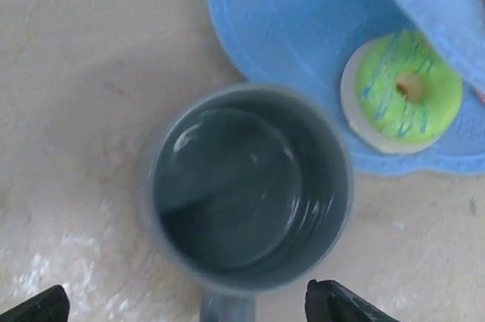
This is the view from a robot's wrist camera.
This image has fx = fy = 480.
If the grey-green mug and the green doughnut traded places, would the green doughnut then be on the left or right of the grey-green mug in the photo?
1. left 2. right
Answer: 1
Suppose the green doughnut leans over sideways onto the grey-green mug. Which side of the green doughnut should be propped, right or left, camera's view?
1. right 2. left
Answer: 2
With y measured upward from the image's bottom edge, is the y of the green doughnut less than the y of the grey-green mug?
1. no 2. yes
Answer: 1
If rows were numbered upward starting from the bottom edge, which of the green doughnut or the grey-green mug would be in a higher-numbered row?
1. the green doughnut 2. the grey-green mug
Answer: 1
